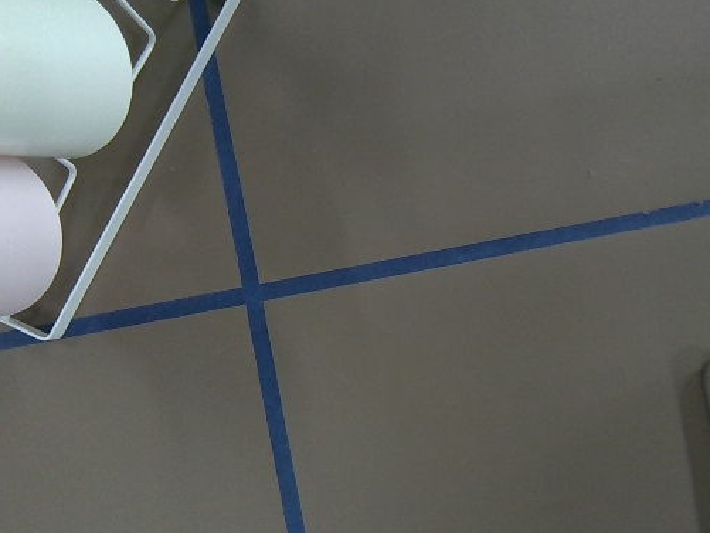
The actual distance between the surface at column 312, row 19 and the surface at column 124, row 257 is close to 17.4 cm.
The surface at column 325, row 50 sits 38.7 cm from the camera.
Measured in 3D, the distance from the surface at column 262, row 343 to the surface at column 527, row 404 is 15.5 cm.
